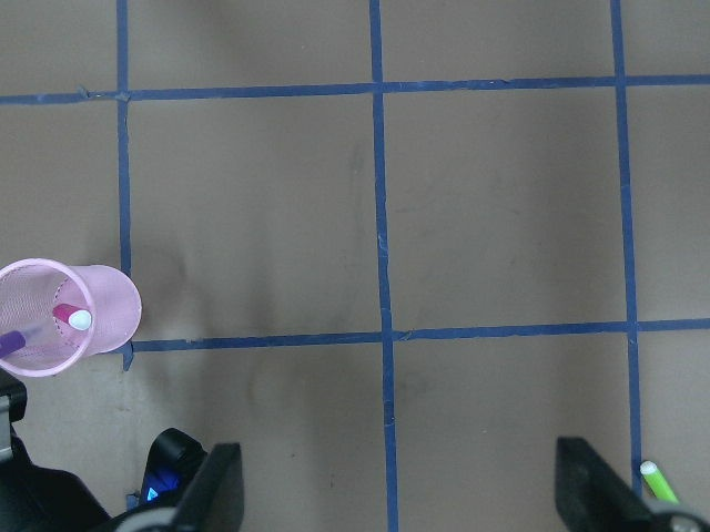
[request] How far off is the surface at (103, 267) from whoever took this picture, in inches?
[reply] 18.1 in
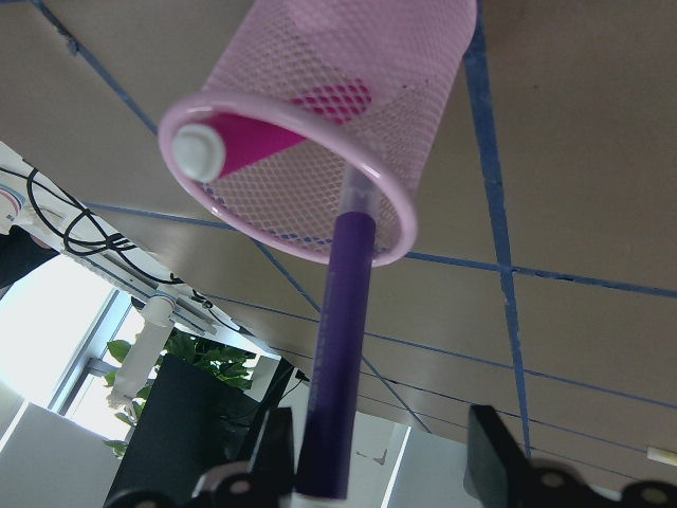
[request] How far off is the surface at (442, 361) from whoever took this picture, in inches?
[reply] 24.7 in
